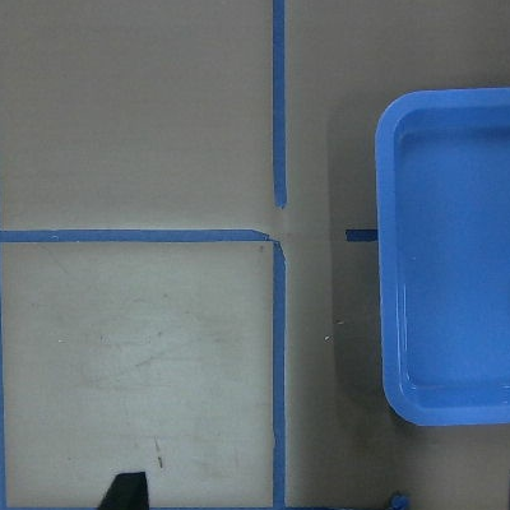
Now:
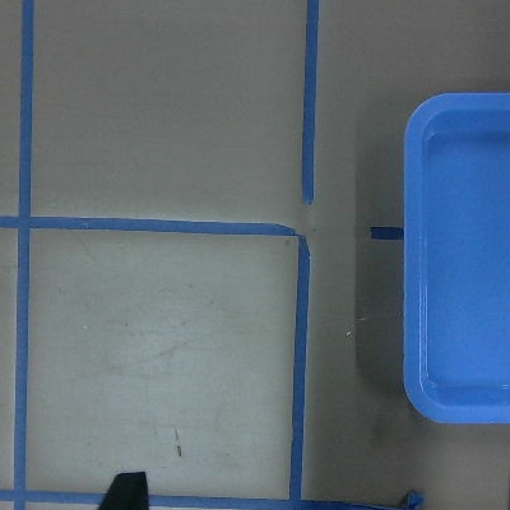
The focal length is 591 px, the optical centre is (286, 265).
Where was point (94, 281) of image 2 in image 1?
[67, 294]
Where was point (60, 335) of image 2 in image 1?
[35, 350]
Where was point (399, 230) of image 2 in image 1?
[374, 231]
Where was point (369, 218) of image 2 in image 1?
[343, 221]
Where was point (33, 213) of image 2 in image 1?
[2, 227]
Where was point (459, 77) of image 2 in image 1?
[430, 73]
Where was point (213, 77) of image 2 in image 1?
[179, 82]
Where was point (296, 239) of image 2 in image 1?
[270, 244]
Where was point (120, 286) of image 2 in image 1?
[93, 298]
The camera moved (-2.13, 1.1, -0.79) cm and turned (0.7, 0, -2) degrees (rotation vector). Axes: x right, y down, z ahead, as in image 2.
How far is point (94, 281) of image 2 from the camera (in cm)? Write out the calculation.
Same point in image 1: (67, 294)
Lens distortion: small
With the camera's turn undone = (67, 294) rotated by (-0.7, 0, 2) degrees = (66, 294)
Shift in x = 66 - 94 = -28 px
Pixels from centre = 66 - 286 = -220 px
Depth = (focal length * move right - pixels from centre * move ahead) / shift = (591 * (-2.13) - (-220) * (-0.79)) / (-28) = (-1258.83 - 173.8) / (-28) = -1432.63 / (-28) = 51.2 cm
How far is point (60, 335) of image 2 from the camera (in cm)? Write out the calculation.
Same point in image 1: (35, 350)
Lens distortion: small
With the camera's turn undone = (35, 350) rotated by (-0.7, 0, 2) degrees = (32, 349)
Shift in x = 32 - 60 = -28 px
Pixels from centre = 32 - 286 = -254 px
Depth = (focal length * move right - pixels from centre * move ahead) / shift = (591 * (-2.13) - (-254) * (-0.79)) / (-28) = (-1258.83 - 200.66) / (-28) = -1459.49 / (-28) = 52.1 cm
